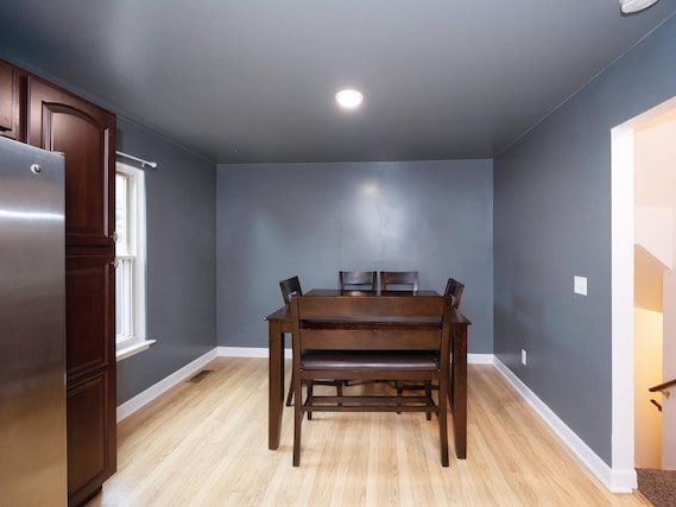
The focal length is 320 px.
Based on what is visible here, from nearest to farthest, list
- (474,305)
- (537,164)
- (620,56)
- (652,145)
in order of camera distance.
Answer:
(620,56)
(652,145)
(537,164)
(474,305)

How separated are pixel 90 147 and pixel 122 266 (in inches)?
52.5

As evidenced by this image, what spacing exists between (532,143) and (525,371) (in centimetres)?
195

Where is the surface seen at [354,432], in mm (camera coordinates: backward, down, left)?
(-2250, 1263, -123)

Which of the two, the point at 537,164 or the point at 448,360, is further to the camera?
the point at 537,164

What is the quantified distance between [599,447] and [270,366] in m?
1.96

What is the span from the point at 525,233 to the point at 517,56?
5.15ft

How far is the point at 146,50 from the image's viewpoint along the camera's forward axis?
1692mm

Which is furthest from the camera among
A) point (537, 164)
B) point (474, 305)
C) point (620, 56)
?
point (474, 305)

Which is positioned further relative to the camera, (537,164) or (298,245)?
(298,245)

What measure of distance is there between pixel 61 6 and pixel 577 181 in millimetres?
2802

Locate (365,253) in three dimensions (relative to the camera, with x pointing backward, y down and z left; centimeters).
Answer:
(-381, 0, -34)

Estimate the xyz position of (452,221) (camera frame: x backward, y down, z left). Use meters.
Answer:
(-3.68, -0.37, -1.34)

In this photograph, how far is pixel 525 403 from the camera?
262 centimetres

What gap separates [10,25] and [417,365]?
260cm

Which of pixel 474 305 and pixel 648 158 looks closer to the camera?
pixel 648 158

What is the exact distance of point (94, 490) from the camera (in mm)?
1701

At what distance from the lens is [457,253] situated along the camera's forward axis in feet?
12.0

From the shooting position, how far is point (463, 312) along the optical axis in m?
3.64

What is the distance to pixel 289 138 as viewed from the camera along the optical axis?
9.86 feet

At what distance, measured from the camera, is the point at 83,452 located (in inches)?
64.1

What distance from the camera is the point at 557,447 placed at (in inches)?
79.7

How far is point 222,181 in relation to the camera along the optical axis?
401cm
